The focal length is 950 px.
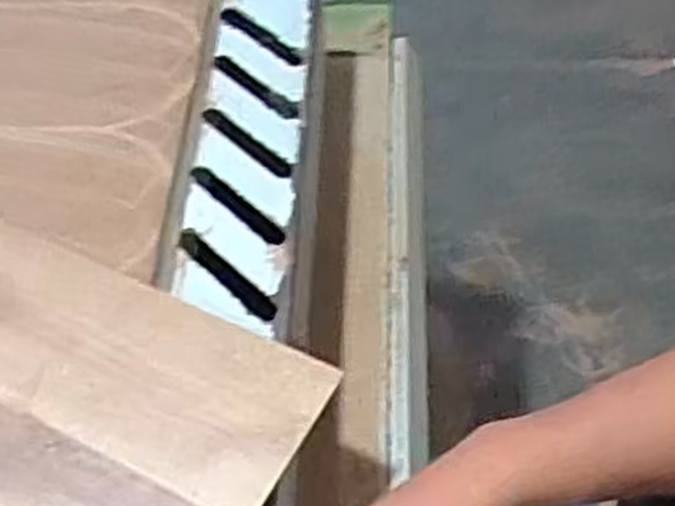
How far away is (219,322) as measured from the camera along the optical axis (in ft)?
2.48

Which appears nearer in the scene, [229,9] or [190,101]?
[190,101]

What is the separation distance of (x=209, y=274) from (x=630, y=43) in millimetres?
1833

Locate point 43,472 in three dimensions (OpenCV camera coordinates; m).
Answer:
(-0.207, 0.154, 0.667)

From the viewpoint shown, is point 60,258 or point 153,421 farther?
point 60,258

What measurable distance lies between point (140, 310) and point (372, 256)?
0.28 meters

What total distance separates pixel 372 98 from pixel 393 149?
3.94 inches

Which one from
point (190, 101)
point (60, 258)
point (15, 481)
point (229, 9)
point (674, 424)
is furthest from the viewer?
point (229, 9)

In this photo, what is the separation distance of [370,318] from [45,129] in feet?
1.17

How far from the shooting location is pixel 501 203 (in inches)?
79.38

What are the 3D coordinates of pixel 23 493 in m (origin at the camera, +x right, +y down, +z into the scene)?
(-0.217, 0.167, 0.656)

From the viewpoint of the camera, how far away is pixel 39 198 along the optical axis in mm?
842

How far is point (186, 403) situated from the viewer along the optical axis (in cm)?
69.9

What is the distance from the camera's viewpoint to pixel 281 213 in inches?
33.20

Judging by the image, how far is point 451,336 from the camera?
1.77 m

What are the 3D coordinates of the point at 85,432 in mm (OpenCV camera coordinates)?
(-181, 130, 683)

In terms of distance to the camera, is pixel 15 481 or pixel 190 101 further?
pixel 190 101

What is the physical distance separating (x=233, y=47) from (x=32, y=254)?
0.33m

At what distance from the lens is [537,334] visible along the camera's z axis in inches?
70.91

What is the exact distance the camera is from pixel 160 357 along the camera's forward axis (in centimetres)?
72.8

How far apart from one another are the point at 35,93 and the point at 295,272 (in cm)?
34.5

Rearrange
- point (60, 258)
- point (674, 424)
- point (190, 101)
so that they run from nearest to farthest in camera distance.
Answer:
point (674, 424) → point (60, 258) → point (190, 101)

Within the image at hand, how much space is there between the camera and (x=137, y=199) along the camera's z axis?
0.84 meters
